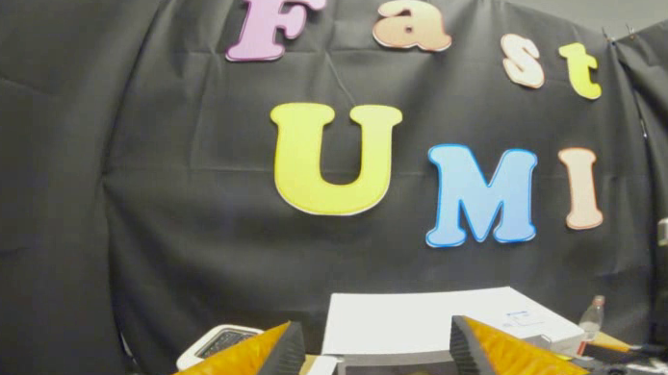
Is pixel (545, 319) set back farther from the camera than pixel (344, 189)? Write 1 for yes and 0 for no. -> 0
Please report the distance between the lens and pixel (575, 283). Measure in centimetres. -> 71.9 centimeters
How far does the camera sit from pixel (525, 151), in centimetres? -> 79.5 centimeters
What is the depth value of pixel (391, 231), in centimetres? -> 77.9 centimeters
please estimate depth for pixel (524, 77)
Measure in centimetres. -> 80.9 centimeters
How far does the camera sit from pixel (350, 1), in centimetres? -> 86.0 centimeters
